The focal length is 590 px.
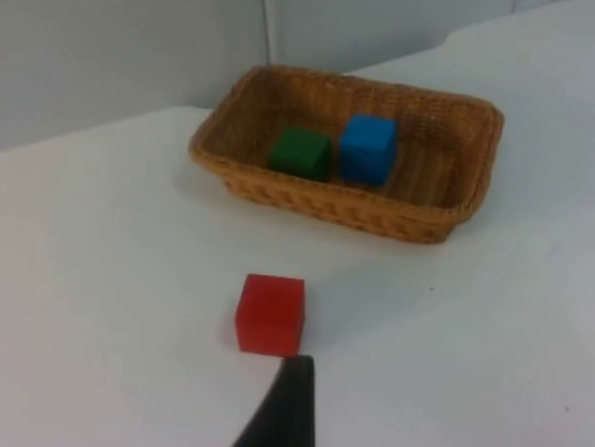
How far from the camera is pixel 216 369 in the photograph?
495 mm

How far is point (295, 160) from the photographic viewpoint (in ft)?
1.930

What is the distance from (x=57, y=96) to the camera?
27.35 inches

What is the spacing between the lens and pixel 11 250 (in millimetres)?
599

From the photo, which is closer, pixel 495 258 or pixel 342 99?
pixel 495 258

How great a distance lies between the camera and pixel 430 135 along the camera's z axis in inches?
26.38

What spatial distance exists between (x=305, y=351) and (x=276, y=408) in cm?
42.2

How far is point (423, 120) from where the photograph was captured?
0.666m

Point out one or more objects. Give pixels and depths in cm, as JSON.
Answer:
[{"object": "red cube", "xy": [270, 313], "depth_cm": 47.2}, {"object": "basket", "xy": [329, 207], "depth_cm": 58.3}]

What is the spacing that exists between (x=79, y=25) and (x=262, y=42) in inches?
8.60

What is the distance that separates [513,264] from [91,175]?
460 millimetres

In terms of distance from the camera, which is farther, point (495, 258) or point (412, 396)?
point (495, 258)

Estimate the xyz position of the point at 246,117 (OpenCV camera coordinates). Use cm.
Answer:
(-5.8, -12.1, 68.2)

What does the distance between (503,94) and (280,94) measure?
0.290 m

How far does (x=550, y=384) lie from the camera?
0.475 m

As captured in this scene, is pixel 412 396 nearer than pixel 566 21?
Yes

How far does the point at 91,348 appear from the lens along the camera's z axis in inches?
20.22

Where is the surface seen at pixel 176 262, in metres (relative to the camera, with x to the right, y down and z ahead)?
(-0.117, 0.038, 0.580)
